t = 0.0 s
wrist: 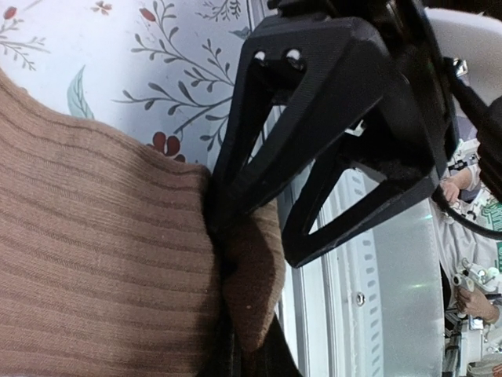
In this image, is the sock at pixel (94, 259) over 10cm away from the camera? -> Nope
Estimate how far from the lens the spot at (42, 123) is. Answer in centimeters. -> 7cm
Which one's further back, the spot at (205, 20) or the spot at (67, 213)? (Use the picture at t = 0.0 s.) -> The spot at (205, 20)
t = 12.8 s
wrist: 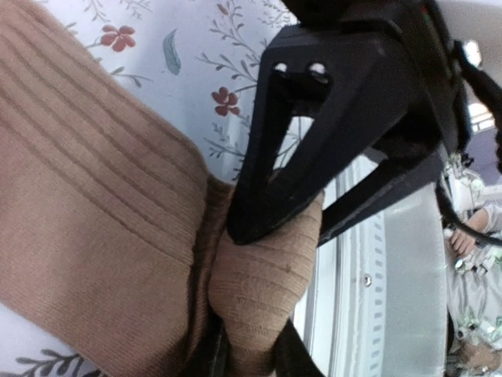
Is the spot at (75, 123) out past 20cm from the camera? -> Nope
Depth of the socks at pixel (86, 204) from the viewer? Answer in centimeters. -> 7cm
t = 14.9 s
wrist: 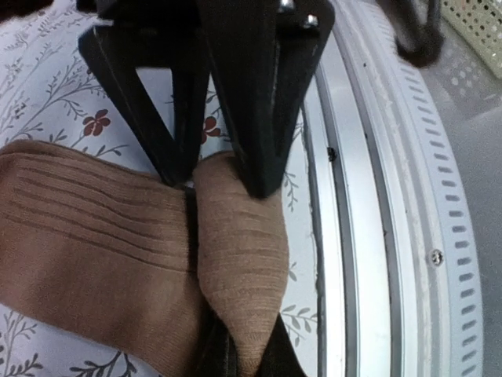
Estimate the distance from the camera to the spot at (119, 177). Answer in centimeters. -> 12cm
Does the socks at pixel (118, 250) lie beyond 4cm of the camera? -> Yep
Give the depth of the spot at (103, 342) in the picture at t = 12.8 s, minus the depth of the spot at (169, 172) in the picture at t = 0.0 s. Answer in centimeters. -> -3cm
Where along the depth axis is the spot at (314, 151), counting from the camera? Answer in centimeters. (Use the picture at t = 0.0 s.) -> 7cm
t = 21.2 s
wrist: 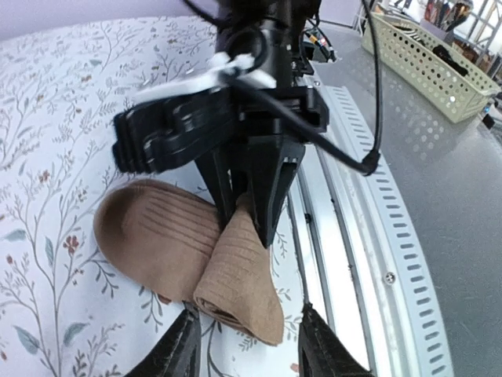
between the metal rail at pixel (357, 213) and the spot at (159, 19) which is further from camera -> The spot at (159, 19)
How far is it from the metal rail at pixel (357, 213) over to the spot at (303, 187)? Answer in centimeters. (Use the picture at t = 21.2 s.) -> 6cm
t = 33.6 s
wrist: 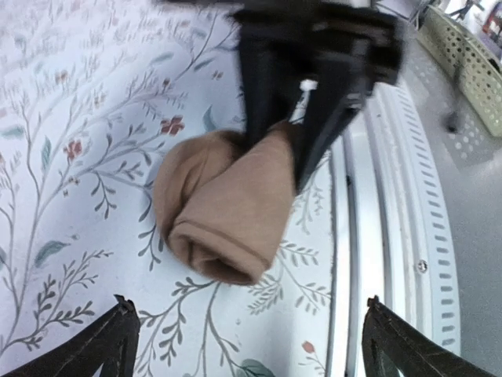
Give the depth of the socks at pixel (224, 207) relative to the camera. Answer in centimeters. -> 11cm
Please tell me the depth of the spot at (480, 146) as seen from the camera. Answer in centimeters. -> 29cm
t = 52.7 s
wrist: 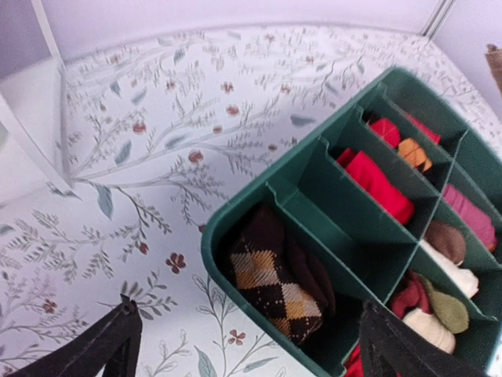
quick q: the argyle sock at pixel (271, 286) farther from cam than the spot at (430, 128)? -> Nope
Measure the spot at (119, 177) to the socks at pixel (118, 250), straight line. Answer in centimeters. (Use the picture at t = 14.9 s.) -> 4cm
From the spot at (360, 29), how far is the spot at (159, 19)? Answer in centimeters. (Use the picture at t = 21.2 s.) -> 49cm
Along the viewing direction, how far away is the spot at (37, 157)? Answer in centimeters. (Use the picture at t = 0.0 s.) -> 6cm
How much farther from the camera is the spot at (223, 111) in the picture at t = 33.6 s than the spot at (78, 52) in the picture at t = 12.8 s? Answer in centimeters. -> 12cm
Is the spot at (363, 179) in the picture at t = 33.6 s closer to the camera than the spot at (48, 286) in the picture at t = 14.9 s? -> Nope
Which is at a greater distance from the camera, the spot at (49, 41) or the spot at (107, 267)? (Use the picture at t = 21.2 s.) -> The spot at (49, 41)
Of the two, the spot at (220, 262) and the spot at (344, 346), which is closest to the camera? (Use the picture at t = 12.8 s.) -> The spot at (220, 262)
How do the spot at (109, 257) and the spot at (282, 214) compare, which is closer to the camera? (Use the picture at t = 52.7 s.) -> The spot at (282, 214)
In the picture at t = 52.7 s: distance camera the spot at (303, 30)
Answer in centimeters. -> 41cm
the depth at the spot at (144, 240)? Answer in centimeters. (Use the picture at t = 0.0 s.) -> 8cm
